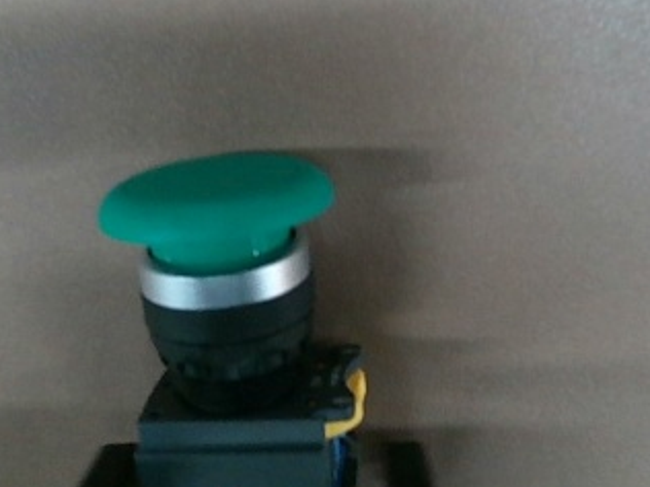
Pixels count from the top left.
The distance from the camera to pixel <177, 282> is 4.8 in.
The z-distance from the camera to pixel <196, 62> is 5.5 in.
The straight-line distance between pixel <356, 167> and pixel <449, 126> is 0.7 in.
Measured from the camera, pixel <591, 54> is 5.2 in away.
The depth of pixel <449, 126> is 5.4 in.
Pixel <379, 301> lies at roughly 5.8 in from the camera.
